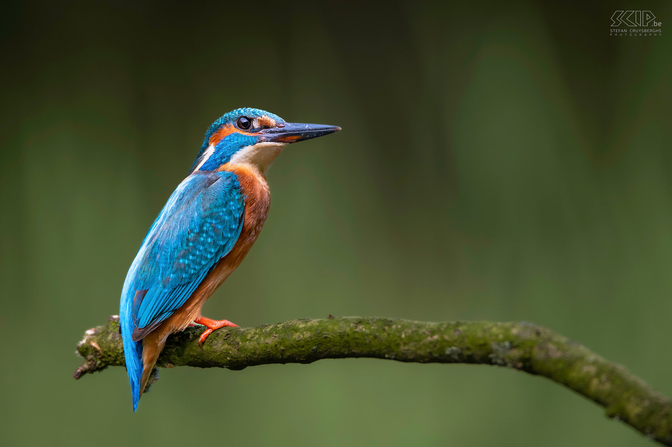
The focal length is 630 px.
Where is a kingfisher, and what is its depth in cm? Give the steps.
Location: (202, 235)
Edge pixels: (135, 409), (272, 113)
Size in the image = sqrt((272 - 135)^2 + (409 - 113)^2) = 326 px
True size: about 14.5 cm
Depth = focal length * true size / size in the image = 630 * 14.5 / 326 = 28.0 cm
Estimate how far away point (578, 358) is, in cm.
18.2
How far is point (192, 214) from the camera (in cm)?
27.7
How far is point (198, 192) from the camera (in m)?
0.286
